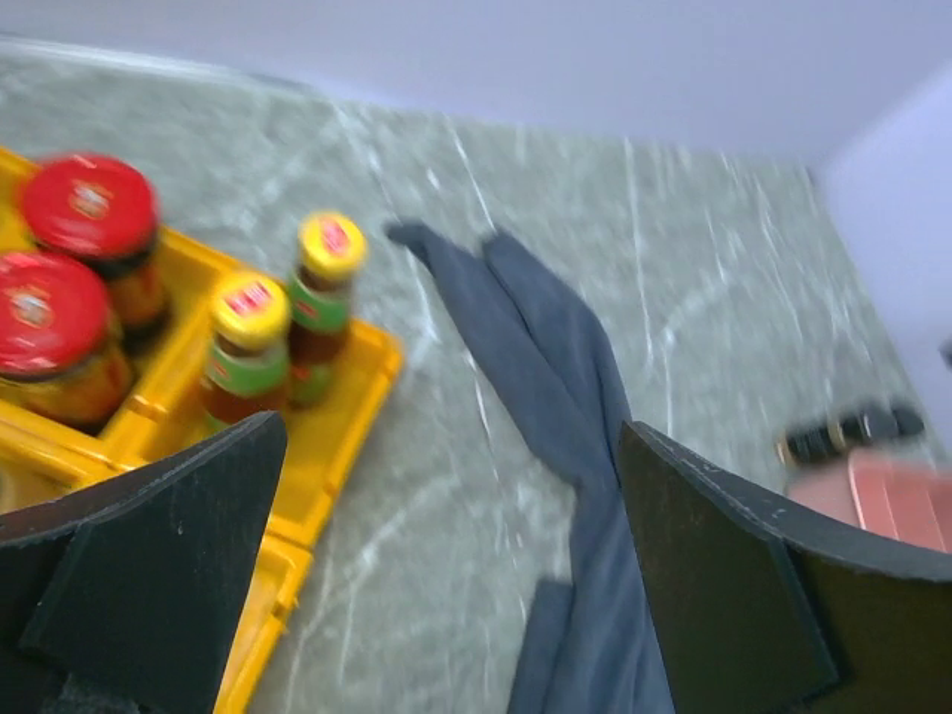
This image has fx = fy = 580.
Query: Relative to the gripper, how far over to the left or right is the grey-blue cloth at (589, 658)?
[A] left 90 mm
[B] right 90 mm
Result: [B]
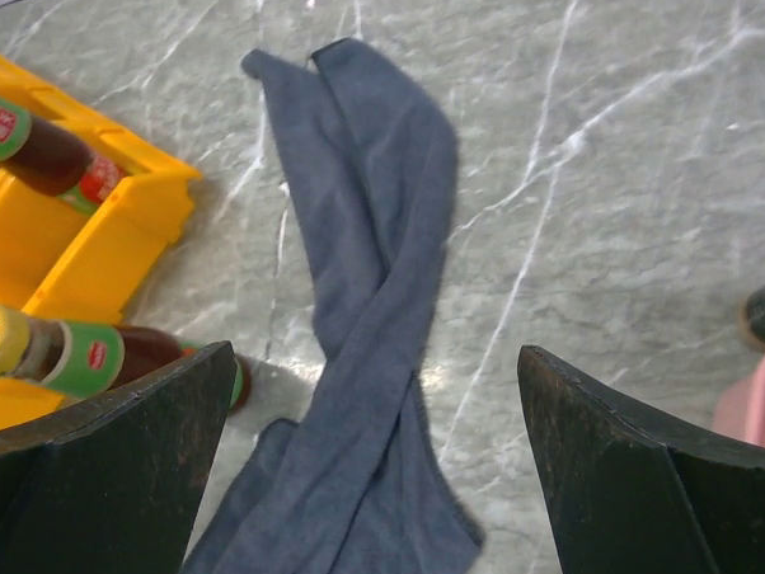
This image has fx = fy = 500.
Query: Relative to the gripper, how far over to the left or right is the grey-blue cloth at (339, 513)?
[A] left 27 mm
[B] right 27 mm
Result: [A]
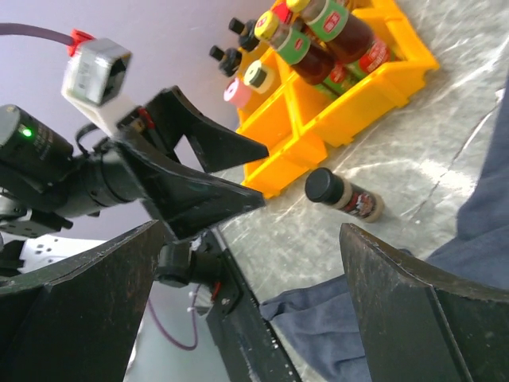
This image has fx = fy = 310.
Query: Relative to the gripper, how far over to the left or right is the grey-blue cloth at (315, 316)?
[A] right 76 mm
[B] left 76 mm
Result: [A]
